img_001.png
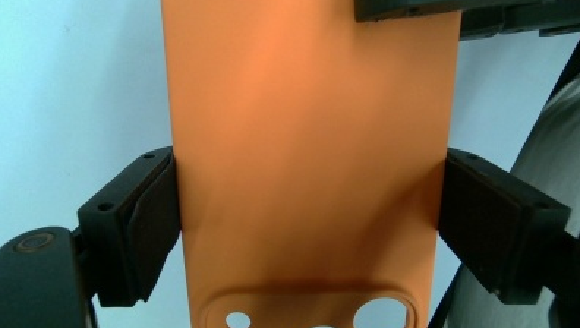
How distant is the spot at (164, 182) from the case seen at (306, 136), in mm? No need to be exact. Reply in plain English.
As the crow flies, the case seen at (306, 136) to the spot at (164, 182) is 37 mm.
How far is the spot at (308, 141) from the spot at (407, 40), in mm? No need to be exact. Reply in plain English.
Going straight from the spot at (308, 141) to the spot at (407, 40) covers 33 mm.
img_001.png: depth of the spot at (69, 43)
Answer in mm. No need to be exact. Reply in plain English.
From where the picture was taken, the spot at (69, 43) is about 153 mm away.
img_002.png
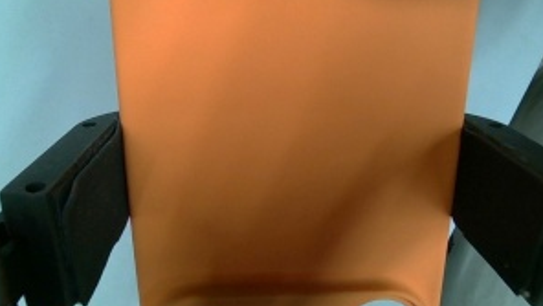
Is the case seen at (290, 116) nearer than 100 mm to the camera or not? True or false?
true
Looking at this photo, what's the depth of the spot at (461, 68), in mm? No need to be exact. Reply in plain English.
From where the picture was taken, the spot at (461, 68) is about 80 mm away.
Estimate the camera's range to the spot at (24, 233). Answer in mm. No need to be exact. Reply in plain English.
Measured from the camera, the spot at (24, 233) is 62 mm away.
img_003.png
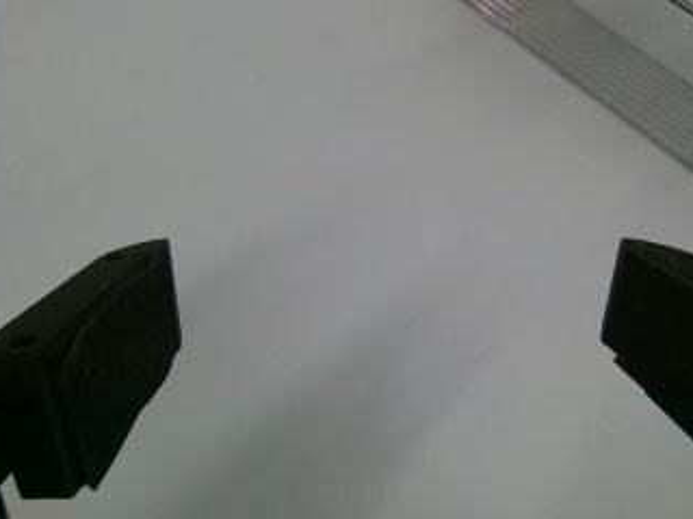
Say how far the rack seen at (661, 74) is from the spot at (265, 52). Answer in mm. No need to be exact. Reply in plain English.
Straight-line distance, the rack seen at (661, 74) to the spot at (265, 52): 295 mm.
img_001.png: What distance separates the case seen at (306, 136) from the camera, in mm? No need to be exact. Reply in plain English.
Relative to the camera, the case seen at (306, 136) sits at a depth of 79 mm.
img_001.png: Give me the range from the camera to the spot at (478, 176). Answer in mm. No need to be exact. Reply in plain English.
Looking through the camera, the spot at (478, 176) is about 75 mm away.
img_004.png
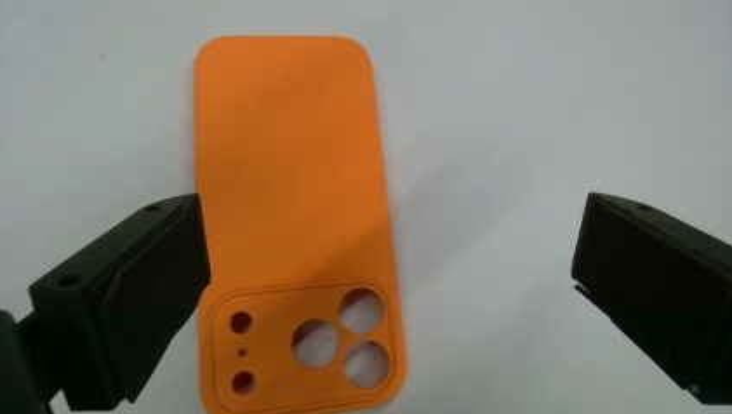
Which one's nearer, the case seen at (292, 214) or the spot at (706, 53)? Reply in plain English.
Looking at the case seen at (292, 214) and the spot at (706, 53), what sits nearer the lens is the case seen at (292, 214).
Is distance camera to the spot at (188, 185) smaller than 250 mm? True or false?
true
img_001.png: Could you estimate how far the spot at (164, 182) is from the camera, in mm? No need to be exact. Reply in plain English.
The estimated depth of the spot at (164, 182) from the camera is 77 mm.
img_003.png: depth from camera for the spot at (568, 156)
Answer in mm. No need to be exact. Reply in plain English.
From the lens, the spot at (568, 156) is about 278 mm away.
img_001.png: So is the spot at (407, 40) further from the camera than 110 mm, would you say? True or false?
false
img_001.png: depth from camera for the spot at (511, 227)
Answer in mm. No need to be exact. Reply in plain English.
The spot at (511, 227) sits 66 mm from the camera.
